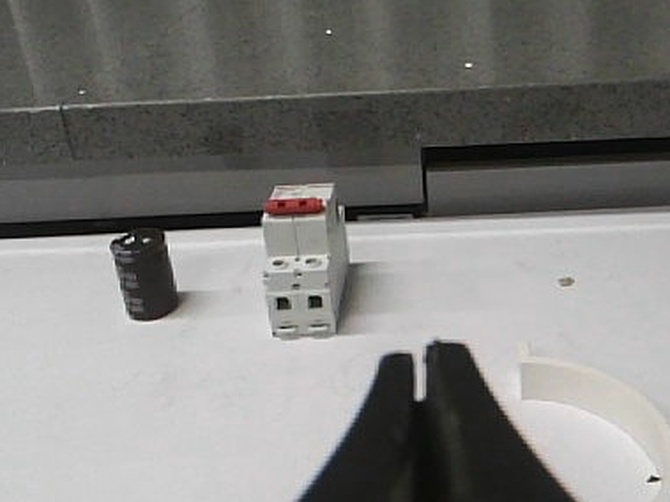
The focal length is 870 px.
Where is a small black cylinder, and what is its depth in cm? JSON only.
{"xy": [142, 258], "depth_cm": 48.7}
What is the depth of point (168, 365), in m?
0.463
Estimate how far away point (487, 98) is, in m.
0.550
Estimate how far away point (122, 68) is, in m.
0.637
